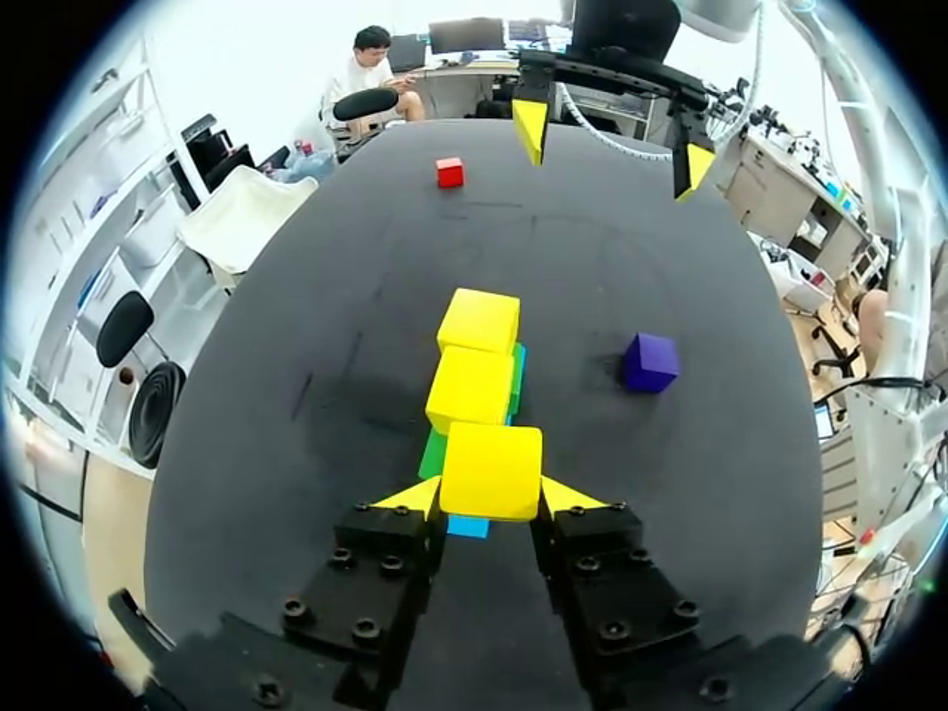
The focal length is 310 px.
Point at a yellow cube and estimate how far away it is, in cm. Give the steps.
Position in the image: (492, 462)
Edges: (443, 468), (539, 475)
Size in pixels = √((539 - 443)² + (475 - 468)²) = 96 px
Physical size ≈ 3.1 cm
Distance = focal length × physical size / size in pixels = 310 × 3.1 / 96 = 10.0 cm
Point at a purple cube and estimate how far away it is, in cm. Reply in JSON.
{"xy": [649, 363], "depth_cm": 19.2}
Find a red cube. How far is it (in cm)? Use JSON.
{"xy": [449, 166], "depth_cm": 33.1}
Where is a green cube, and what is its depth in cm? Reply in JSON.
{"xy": [433, 459], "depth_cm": 13.6}
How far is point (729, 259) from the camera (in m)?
0.294
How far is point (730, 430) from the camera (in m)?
0.194
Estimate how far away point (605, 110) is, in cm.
168.6
